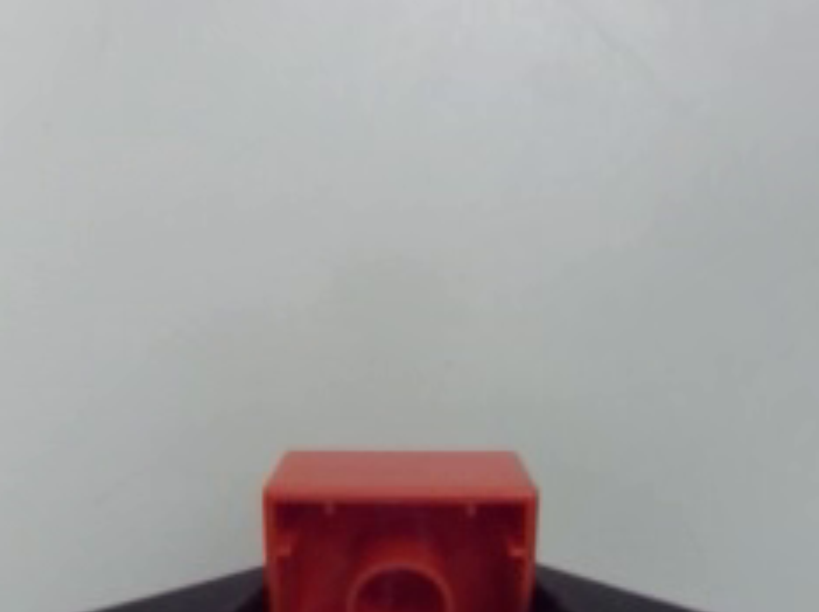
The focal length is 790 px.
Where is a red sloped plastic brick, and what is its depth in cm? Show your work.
Location: (397, 522)
Opposite edges: (267, 587), (530, 587)
Span in the image = 530 - 267 = 263 px
Physical span ~ 3.2 cm
Distance from the camera = focal length * physical span / span in the image = 790 * 3.2 / 263 = 9.6 cm
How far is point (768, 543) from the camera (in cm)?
15.0
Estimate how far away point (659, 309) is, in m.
0.146
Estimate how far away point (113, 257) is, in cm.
14.3
